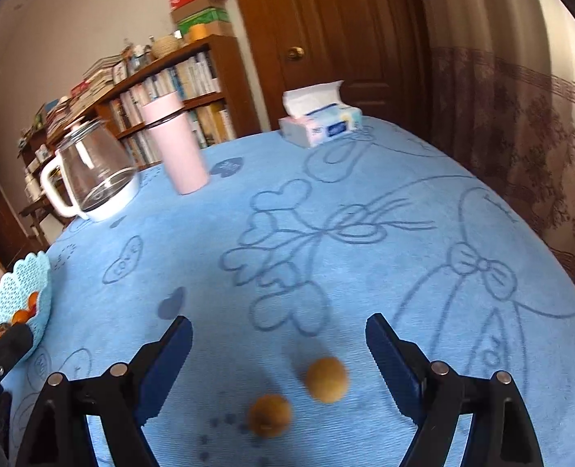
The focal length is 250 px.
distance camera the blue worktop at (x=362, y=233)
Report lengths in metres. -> 0.230 m
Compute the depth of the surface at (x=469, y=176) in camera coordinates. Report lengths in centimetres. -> 26.9 cm
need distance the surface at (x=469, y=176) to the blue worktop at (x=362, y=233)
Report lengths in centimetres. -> 20.0 cm
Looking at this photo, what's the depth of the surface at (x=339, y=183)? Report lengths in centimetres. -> 30.3 cm
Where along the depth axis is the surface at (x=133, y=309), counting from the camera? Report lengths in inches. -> 8.2 in
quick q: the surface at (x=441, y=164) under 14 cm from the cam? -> no
